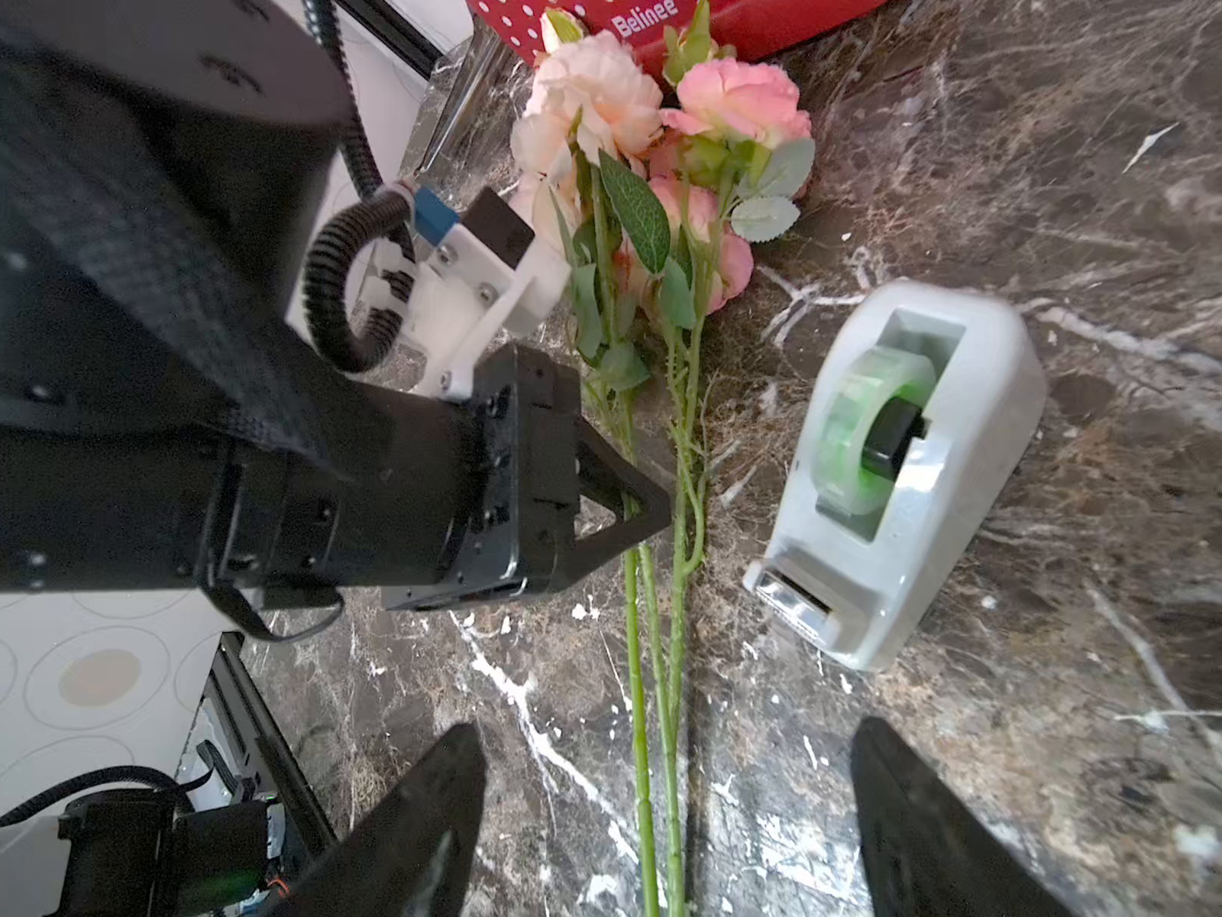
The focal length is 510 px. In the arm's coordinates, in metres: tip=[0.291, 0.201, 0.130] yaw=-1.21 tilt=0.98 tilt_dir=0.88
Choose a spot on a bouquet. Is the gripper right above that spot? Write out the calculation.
Bouquet: pixel (650, 259)
Where the gripper would land: (867, 704)
Error right in the picture ≈ -0.047 m
Error up in the picture ≈ 0.159 m
Picture right, in the arm's axes = (cos(yaw), sin(yaw)) = (cos(-1.21), sin(-1.21)) = (0.353, -0.936)
Picture up, in the arm's axes = (-sin(yaw), cos(yaw)) = (0.936, 0.353)
Move = error right × picture right + error up × picture up = -0.047 × (0.353, -0.936) + 0.159 × (0.936, 0.353) = (0.132, 0.100) m
New position = tip + move = (0.291, 0.201) + (0.132, 0.100) = (0.423, 0.301) m
Length of the move = √(0.132² + 0.100²) = 0.166 m
Lined up (within 0.02 m)? 0.166 ≥ 0.02, so no
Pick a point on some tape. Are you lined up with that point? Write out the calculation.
Tape: pixel (890, 374)
Where the gripper would land: (867, 704)
Error right in the picture ≈ 0.035 m
Error up in the picture ≈ 0.087 m
Picture right, in the arm's axes = (cos(yaw), sin(yaw)) = (cos(-1.21), sin(-1.21)) = (0.353, -0.936)
Picture up, in the arm's axes = (-sin(yaw), cos(yaw)) = (0.936, 0.353)
Move = error right × picture right + error up × picture up = 0.035 × (0.353, -0.936) + 0.087 × (0.936, 0.353) = (0.094, -0.002) m
New position = tip + move = (0.291, 0.201) + (0.094, -0.002) = (0.385, 0.199) m
Length of the move = √(0.094² + (-0.002)²) = 0.094 m
Lined up (within 0.02 m)? 0.094 ≥ 0.02, so no
